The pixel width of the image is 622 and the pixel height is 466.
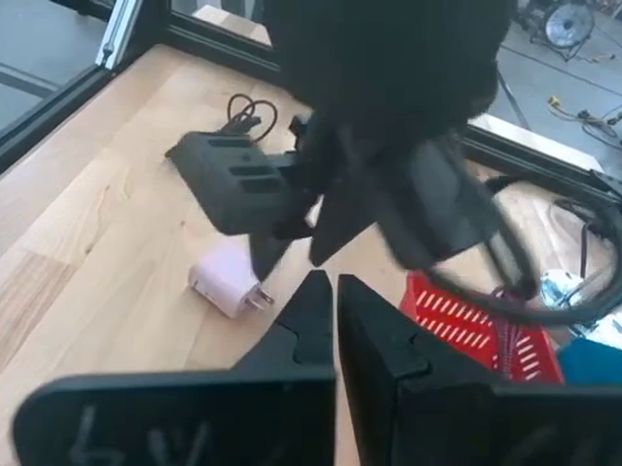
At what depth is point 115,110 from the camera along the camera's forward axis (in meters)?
0.42

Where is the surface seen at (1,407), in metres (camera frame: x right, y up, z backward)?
(-0.165, -0.093, -0.218)

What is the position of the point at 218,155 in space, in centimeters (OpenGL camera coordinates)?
(-4.2, 3.5, -19.0)

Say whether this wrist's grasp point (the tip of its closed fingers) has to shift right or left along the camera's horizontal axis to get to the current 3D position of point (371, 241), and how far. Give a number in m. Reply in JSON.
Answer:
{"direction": "right", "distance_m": 0.051}

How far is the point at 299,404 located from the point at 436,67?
0.384 ft

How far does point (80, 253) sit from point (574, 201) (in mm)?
631

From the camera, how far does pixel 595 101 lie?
13.031 ft

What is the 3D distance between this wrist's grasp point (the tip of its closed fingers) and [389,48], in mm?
77

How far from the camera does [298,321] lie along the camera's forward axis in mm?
76

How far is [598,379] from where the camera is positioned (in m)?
0.33

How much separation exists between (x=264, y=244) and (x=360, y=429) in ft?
0.56

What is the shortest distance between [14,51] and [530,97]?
11.902 ft

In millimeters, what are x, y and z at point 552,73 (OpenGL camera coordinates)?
(2440, 1616, -4266)

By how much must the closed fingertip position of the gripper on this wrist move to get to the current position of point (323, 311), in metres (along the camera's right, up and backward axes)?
(-0.005, 0.003, 0.028)

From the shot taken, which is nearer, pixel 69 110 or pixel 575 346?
pixel 575 346

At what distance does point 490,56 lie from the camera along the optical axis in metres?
0.12

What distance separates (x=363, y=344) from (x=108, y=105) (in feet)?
1.43

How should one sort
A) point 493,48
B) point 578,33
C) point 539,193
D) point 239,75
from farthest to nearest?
point 578,33, point 539,193, point 239,75, point 493,48

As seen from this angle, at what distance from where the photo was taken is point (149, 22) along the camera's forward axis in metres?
0.52

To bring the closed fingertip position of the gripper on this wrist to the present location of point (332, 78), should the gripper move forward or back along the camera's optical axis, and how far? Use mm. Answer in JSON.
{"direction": "forward", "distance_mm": 28}

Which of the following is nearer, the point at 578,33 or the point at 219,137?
the point at 219,137

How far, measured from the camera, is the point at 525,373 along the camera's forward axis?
312 millimetres

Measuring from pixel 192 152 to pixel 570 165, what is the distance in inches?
26.40

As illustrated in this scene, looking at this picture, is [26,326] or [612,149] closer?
[26,326]

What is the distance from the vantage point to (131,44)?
50.0cm

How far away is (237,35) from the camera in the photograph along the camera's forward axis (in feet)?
1.92

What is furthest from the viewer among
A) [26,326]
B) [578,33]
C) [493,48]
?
[578,33]
